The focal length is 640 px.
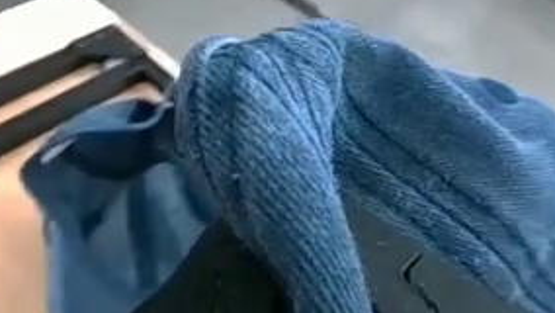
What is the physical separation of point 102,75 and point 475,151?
1.795 ft

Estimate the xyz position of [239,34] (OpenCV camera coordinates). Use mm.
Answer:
(-130, -411, 2089)

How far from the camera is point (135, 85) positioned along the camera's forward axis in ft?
2.098

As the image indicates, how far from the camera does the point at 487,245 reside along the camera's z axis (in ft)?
0.443

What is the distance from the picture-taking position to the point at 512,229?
13.8 cm

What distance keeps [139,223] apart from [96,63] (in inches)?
8.39

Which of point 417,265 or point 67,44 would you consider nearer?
point 417,265

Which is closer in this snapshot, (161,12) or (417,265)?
(417,265)

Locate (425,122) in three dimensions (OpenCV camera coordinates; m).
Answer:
(0.030, -0.007, 0.131)

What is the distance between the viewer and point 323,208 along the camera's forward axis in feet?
0.251

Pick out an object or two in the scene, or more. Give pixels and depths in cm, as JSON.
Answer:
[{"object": "blue denim hat", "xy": [454, 186], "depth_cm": 13.3}]

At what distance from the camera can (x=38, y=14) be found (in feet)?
2.263

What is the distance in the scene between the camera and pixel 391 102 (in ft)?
0.422

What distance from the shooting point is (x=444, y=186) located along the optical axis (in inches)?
5.22

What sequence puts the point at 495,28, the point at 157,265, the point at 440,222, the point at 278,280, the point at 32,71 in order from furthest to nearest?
the point at 495,28, the point at 32,71, the point at 157,265, the point at 440,222, the point at 278,280

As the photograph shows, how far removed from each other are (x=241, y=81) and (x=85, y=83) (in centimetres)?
56.9

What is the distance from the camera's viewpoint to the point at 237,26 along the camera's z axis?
6.927 ft

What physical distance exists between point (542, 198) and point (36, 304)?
420mm
